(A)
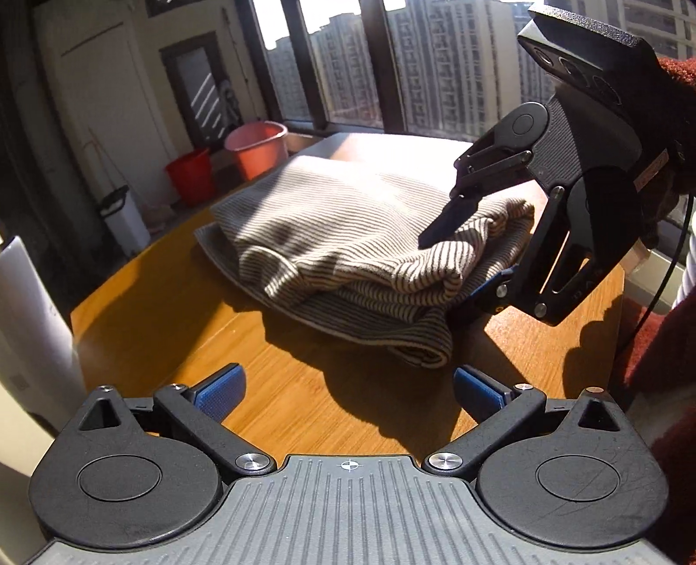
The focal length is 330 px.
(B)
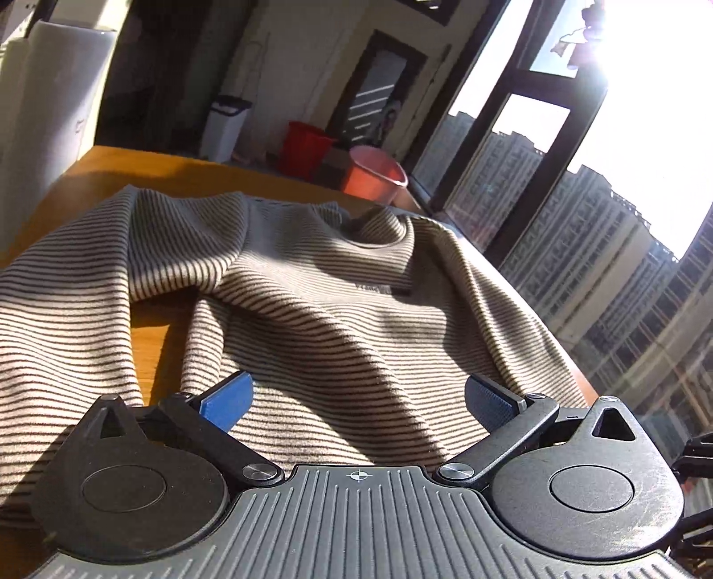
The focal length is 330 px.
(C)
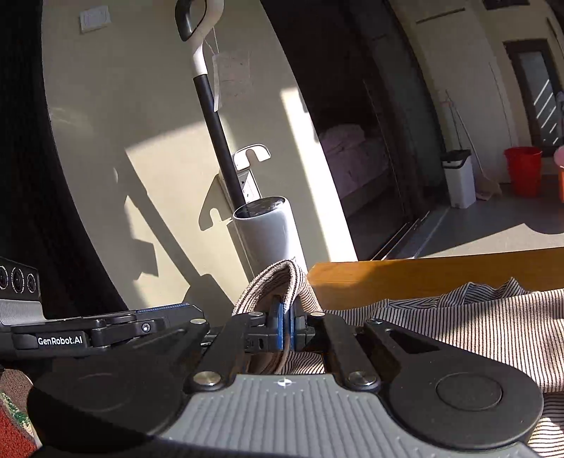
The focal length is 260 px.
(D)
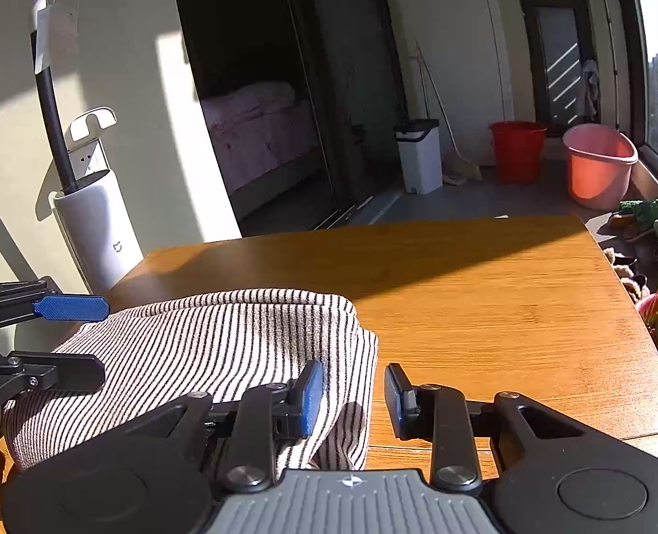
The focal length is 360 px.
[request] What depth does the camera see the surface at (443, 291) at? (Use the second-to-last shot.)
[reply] The camera is separated from the surface at (443, 291) by 0.30 meters.
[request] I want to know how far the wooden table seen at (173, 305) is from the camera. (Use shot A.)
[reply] The distance from the camera to the wooden table seen at (173, 305) is 0.27 meters.
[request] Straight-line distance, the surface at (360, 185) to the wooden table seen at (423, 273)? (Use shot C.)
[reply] Measured in 3D, the distance from the surface at (360, 185) to the wooden table seen at (423, 273) is 1.76 meters.
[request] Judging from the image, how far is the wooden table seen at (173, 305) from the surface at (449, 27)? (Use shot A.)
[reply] The wooden table seen at (173, 305) and the surface at (449, 27) sit about 1.28 meters from each other.
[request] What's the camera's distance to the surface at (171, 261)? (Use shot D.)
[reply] The surface at (171, 261) sits 0.46 meters from the camera.
